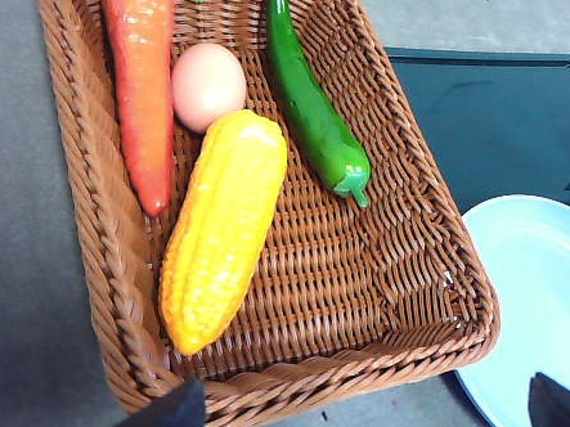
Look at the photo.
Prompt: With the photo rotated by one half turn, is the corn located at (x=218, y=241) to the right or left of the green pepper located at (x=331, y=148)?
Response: right

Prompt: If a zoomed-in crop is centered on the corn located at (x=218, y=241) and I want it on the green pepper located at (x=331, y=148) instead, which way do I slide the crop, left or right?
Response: right

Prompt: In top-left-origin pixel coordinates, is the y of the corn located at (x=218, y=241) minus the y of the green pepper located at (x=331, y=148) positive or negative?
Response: positive

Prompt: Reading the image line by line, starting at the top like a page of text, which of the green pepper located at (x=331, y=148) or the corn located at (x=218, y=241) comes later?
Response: the corn

